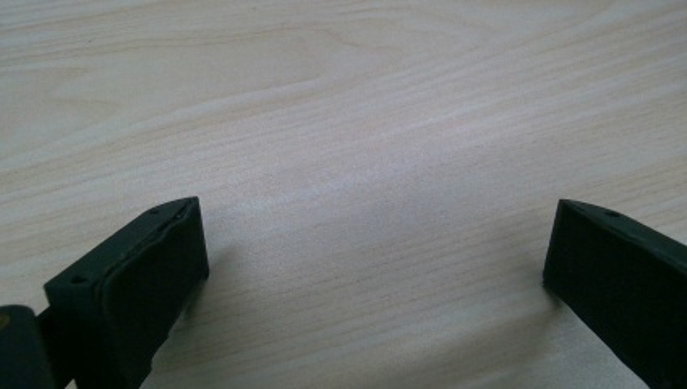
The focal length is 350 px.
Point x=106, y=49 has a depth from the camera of 0.138 meters.
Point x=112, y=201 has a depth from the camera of 0.110 meters.
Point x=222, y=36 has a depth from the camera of 0.140 meters.
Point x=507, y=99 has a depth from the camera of 0.124 meters.
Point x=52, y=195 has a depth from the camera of 0.111 meters.
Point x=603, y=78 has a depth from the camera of 0.127 meters.
